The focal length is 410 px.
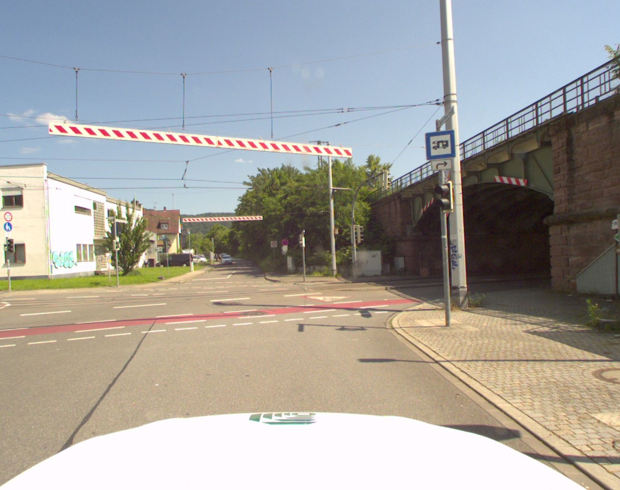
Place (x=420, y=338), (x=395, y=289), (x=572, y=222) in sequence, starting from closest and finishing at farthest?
(x=420, y=338)
(x=572, y=222)
(x=395, y=289)

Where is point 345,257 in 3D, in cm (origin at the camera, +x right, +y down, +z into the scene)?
(253, 94, 3119)

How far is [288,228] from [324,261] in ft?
19.8

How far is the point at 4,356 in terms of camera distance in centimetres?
652

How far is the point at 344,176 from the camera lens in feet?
100

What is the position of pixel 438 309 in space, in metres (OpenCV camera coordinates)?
(3.56, 1.83, 11.86)

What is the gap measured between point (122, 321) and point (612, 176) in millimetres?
14252

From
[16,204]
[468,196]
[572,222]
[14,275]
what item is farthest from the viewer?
[16,204]

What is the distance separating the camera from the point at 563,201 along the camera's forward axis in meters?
14.6

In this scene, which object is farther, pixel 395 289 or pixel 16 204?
pixel 16 204

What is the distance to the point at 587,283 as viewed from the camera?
1333cm

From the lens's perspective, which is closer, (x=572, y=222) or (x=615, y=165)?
(x=615, y=165)

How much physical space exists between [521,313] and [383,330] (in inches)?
142

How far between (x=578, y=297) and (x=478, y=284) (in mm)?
7128

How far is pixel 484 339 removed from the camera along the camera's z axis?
7370mm

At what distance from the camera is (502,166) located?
19037mm

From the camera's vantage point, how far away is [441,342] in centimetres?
741

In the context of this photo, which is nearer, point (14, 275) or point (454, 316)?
point (454, 316)

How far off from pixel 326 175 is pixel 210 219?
12318mm

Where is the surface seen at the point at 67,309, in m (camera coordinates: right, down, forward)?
(-8.38, 2.20, 13.36)

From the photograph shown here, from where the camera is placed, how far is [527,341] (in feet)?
23.1

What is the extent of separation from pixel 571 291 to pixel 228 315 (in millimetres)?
11039

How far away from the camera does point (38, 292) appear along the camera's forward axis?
74.5 ft
